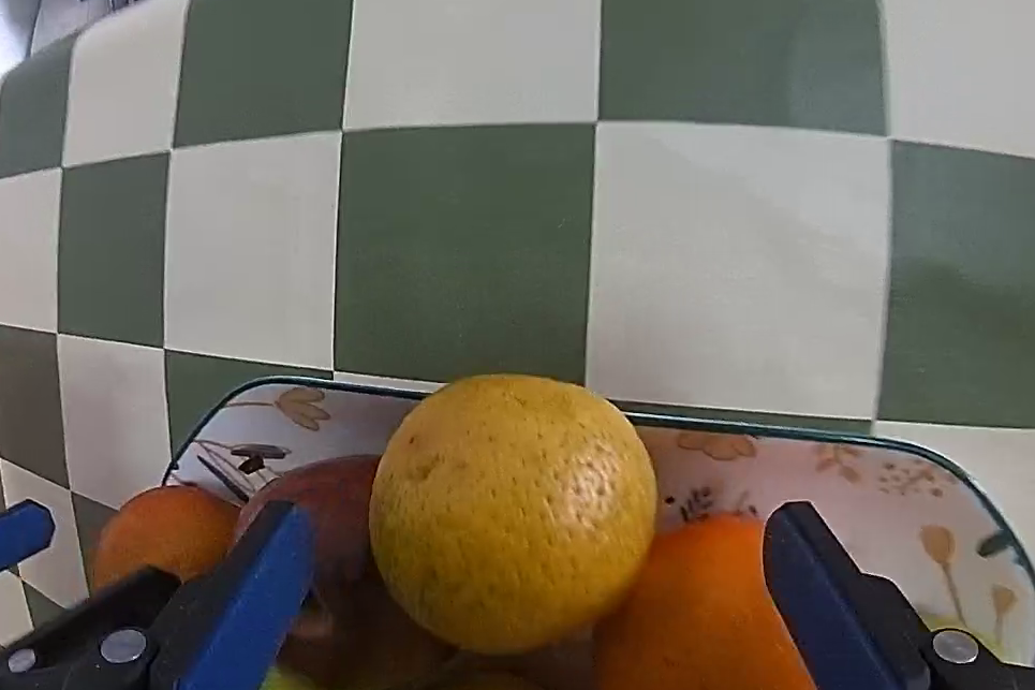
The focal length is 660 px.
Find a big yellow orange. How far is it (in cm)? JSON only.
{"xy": [515, 515], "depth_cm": 11.1}
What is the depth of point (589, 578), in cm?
11.5
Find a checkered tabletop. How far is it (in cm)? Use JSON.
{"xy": [735, 247], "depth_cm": 16.9}
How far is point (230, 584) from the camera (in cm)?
8.8
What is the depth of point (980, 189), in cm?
14.8
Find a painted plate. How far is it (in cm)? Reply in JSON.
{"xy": [949, 494], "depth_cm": 13.3}
